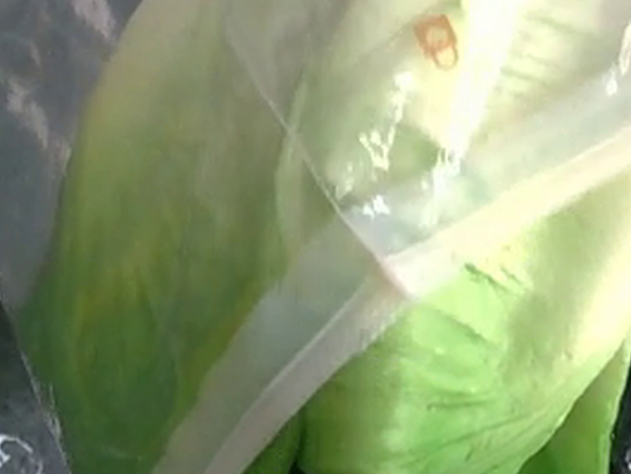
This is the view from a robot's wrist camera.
Question: Report the depth value at the leaf @ 498,434. I need it in meters.
Answer: 0.130 m

Question: Of the two, point 413,65 and point 103,453, which is closest to the camera?
Answer: point 413,65

Question: how far away is point 134,406 from the camera in this shot
I need it in meters.
Answer: 0.140 m

Question: Need depth of point 496,351 from the camera. I need it in meters.
Answer: 0.128 m

Question: What's the camera depth reading for point 98,306 (meters)?
Answer: 0.145 m

Question: What is the Euclidean distance between point 413,65 and the leaf @ 498,434 (meters)?
Answer: 0.052 m

